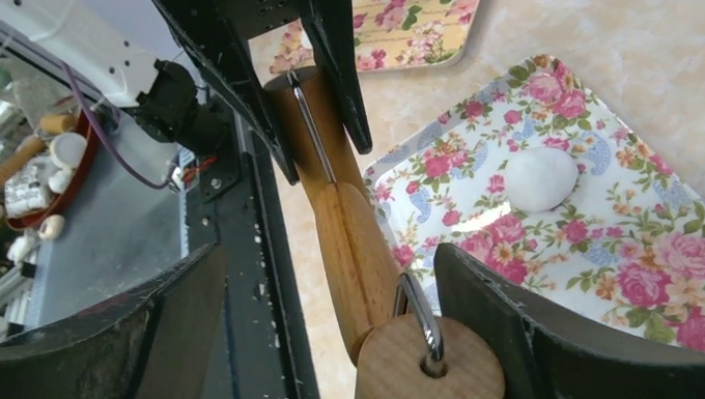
Could you estimate how far pixel (570, 261) is from the camera?

32.7 cm.

Could you estimate how far pixel (238, 257) is from the camera?

52.3 cm.

Could you estimate how far pixel (168, 349) is from the camera?

9.8 cm.

Could you estimate how far pixel (513, 226) is from the camera?

36.0 cm.

Could you estimate how far pixel (162, 364) is from the camera?

9.5 cm.

Could you estimate how far pixel (71, 312) is from the camera?

67.5 cm.

Depth estimate for pixel (134, 112), please.

53.4 cm.

